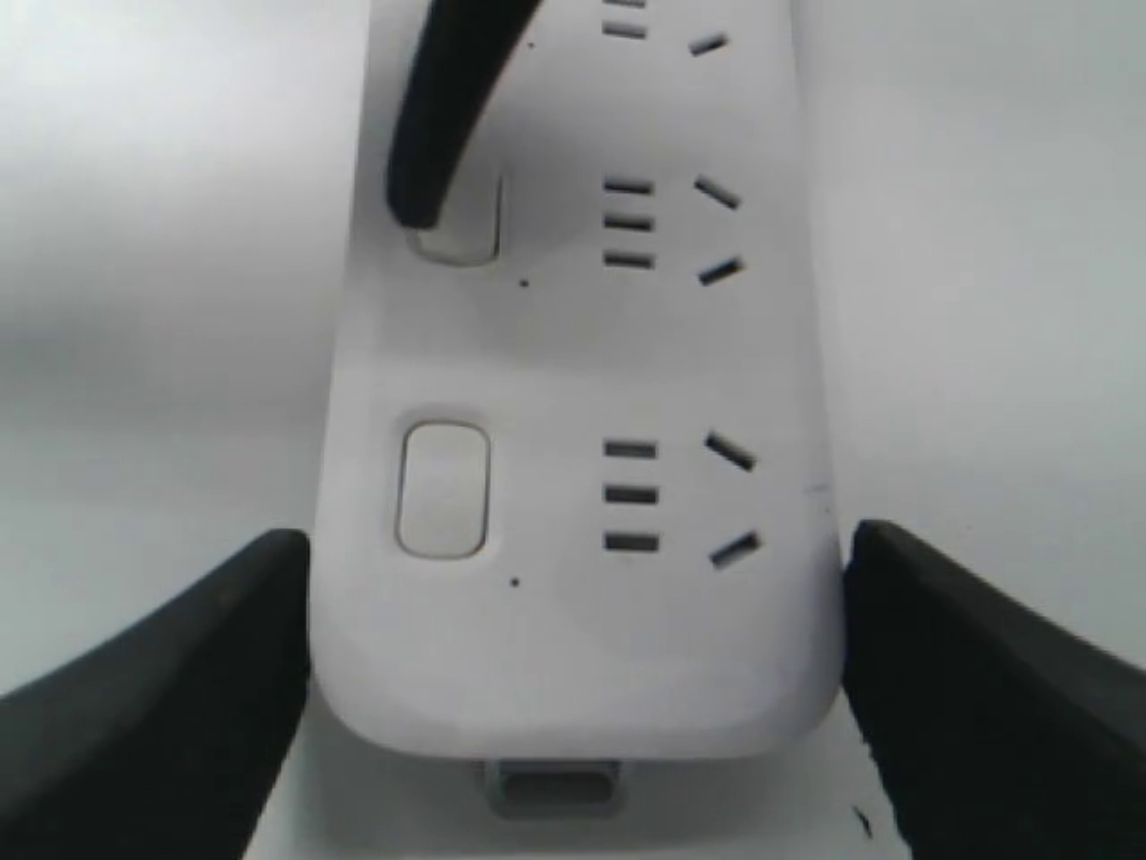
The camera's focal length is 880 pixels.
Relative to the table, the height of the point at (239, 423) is 0.0 cm.
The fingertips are 2.2 cm off the table.
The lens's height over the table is 14.3 cm.
